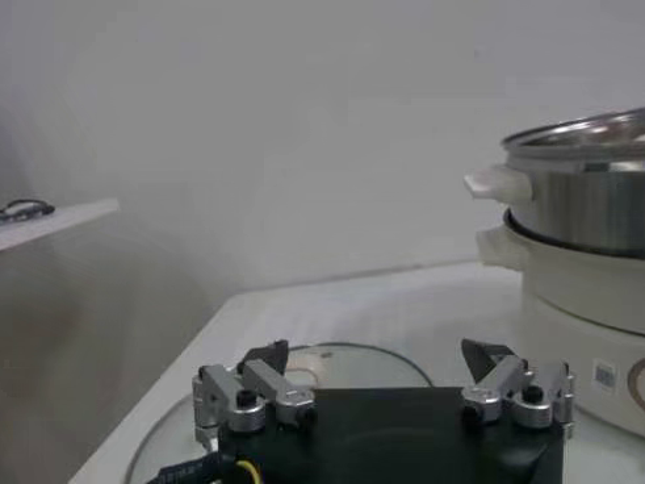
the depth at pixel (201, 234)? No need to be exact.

roughly 78 centimetres

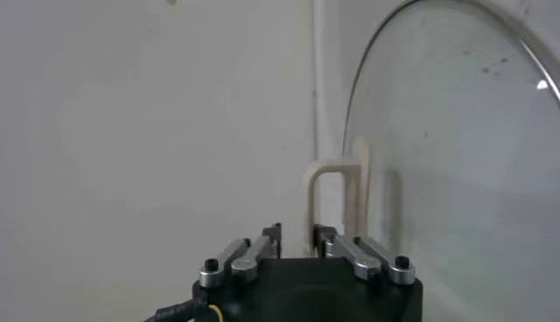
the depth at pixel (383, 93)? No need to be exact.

roughly 24 centimetres

